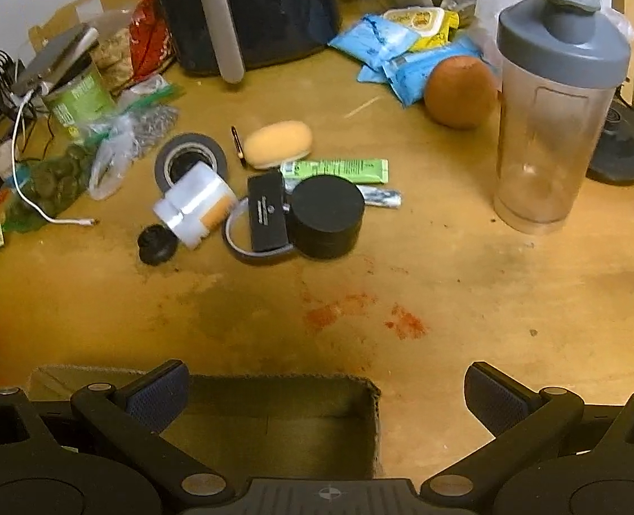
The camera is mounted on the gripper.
what is distance between the point at <307, 58> and the point at <327, 398>
A) 25.8 centimeters
B) 99.4 centimeters
C) 50.6 centimeters
C
What's the distance from my viewpoint to the point at <603, 180>?
A) 34.4 centimeters
B) 17.7 centimeters
A
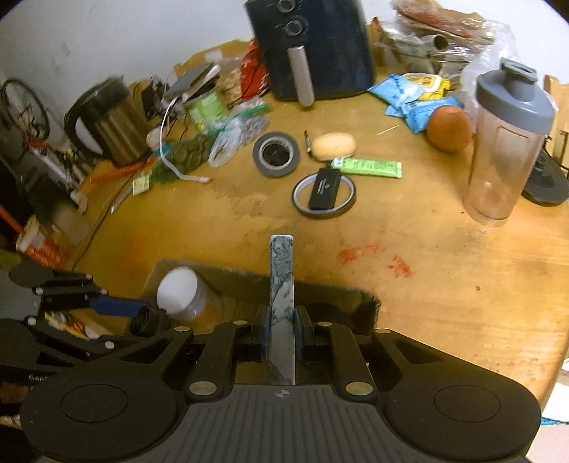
what is distance between the point at <68, 162> and the point at <287, 79>
A) 377.4 centimeters
B) 189.6 centimeters
C) 750.9 centimeters
B
What's the distance from my viewpoint to the point at <269, 50>?
A) 46.9 centimeters
B) 83.0 centimeters
C) 146.6 centimeters
A
